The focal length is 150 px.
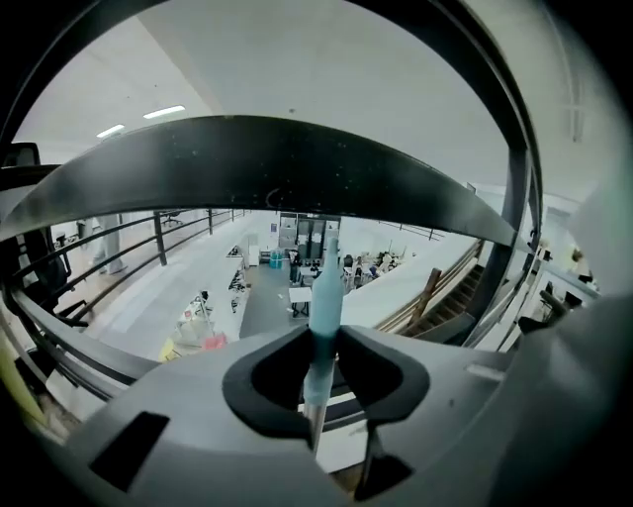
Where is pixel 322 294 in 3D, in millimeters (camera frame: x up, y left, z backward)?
(-26, -2, -90)

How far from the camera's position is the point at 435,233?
4.230m

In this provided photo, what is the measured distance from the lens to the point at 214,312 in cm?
295.2

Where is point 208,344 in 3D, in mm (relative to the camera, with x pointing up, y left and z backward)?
(-2188, 2666, -2751)

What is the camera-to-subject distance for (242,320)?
156.52 inches

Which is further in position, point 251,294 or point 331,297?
point 251,294

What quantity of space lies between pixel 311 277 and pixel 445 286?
13.778 ft

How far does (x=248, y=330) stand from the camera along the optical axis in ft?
12.316

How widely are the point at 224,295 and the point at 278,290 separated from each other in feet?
8.296

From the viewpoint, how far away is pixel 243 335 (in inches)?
140.64

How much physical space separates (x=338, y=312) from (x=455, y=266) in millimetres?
4107

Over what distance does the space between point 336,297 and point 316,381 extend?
0.267ft

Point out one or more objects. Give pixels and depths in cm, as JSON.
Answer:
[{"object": "pale blue broom handle", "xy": [324, 287], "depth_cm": 9.0}]

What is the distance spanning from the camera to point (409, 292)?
246.1 centimetres

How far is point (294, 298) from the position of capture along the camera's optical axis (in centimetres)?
418.1

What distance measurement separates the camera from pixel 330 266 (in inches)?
3.63
